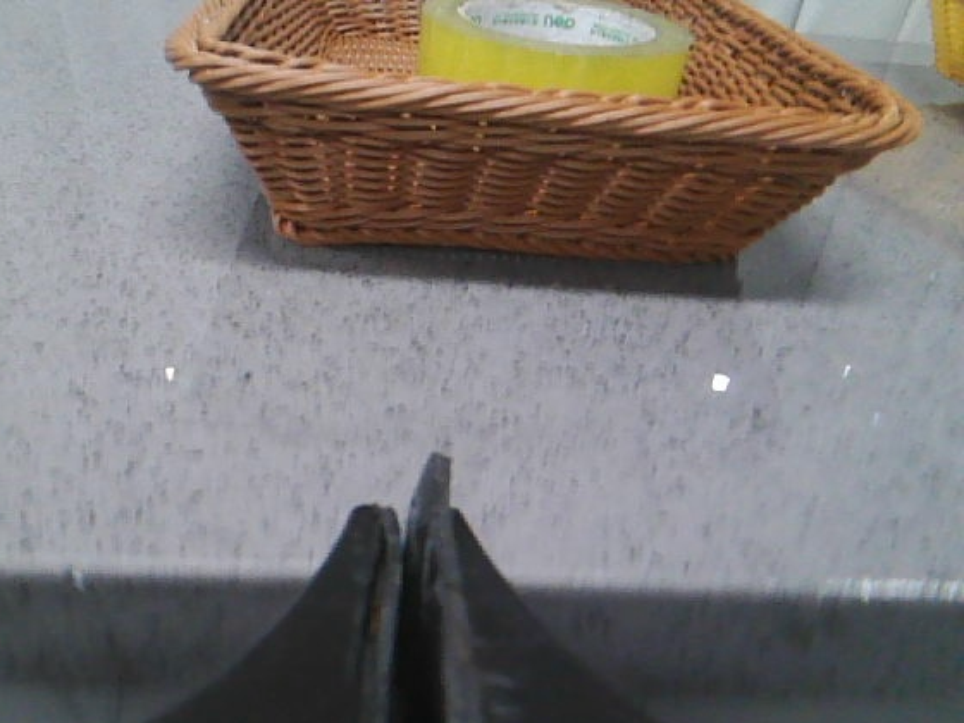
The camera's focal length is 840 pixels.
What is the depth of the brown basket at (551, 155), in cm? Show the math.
Physical span ~ 21.3 cm
Edge pixels: (231, 130), (918, 130)
Apparent span = 918 - 231 = 687 px
Depth = focal length * physical span / apparent span = 840 * 21.3 / 687 = 26.0 cm
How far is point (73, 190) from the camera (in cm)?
33.0
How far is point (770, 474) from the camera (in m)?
0.217
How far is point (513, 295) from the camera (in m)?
0.285
